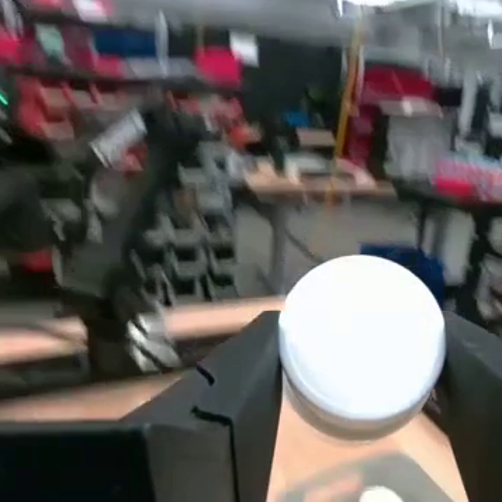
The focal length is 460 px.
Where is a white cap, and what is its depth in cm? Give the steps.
Position in the image: (362, 324)
Endpoints: (362, 256), (362, 439)
Apparent size = 439 − 256 = 183 px
Physical size ≈ 3.7 cm
Depth = focal length × physical size ÷ apparent size = 460 × 3.7 ÷ 183 = 9.3 cm
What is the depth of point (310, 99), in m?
4.77
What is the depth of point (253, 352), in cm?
8.0
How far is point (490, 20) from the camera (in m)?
4.60
